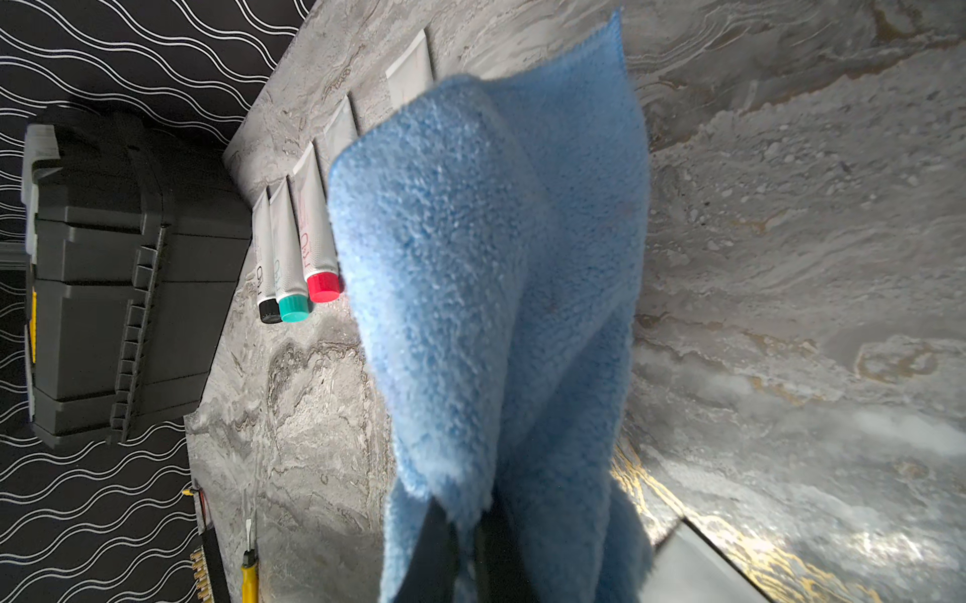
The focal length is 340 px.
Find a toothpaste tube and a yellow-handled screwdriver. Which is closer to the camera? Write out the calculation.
Toothpaste tube: pixel (320, 265), depth ≈ 32.8 cm
Yellow-handled screwdriver: pixel (249, 560), depth ≈ 48.3 cm
Depths: 32.8 < 48.3
Closer: toothpaste tube
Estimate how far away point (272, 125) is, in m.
0.424
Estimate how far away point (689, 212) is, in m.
0.173
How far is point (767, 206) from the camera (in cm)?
15.5
